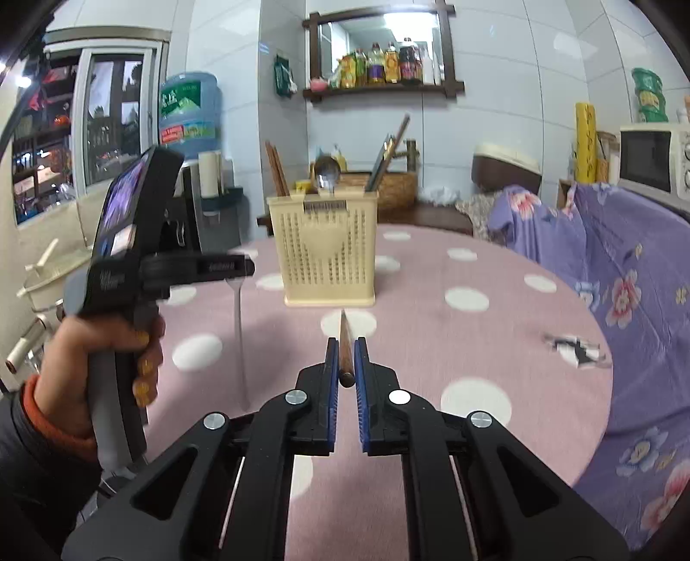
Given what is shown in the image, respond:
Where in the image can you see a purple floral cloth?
(625, 268)

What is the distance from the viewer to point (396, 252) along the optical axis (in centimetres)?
56.6

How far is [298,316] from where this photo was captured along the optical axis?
355mm

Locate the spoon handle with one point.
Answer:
(238,328)

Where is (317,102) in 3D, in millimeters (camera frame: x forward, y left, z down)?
(1138, 146, -899)

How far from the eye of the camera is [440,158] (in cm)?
107.8

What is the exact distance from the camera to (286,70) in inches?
34.22

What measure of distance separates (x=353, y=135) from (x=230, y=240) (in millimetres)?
762

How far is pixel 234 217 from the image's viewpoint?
1.081m

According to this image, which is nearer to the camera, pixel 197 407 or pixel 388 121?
pixel 197 407

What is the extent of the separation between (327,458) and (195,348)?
0.220 metres

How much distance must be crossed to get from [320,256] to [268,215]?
2.438 feet

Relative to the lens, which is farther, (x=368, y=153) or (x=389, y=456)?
(x=368, y=153)

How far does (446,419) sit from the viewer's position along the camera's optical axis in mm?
68

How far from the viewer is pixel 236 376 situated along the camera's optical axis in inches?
9.93

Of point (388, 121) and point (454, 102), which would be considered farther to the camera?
point (388, 121)

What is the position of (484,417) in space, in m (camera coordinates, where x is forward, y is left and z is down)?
(0.062, -0.040, 0.041)

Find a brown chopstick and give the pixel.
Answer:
[345,341]

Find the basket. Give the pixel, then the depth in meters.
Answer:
(330,255), 0.346 meters

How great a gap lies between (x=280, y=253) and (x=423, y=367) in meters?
0.230

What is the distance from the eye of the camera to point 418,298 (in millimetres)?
385
